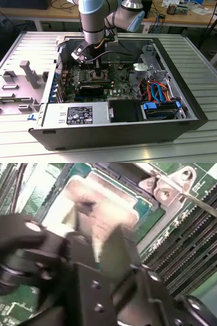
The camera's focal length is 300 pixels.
the spot at pixel x=69, y=196 depth from viewpoint ... 5.9 inches.
the spot at pixel x=28, y=198 depth from viewpoint ... 6.1 inches.
the spot at pixel x=111, y=302 depth from viewpoint ... 3.5 inches.
the spot at pixel x=16, y=238 depth from viewpoint ... 3.9 inches.
the spot at pixel x=101, y=207 depth from viewpoint ... 6.0 inches.
the spot at pixel x=180, y=191 depth from viewpoint ... 6.0 inches.
the spot at pixel x=43, y=210 range from camera ... 6.2 inches.
the spot at pixel x=28, y=198 ↔ the spot at pixel x=180, y=191 distance ... 3.1 inches.
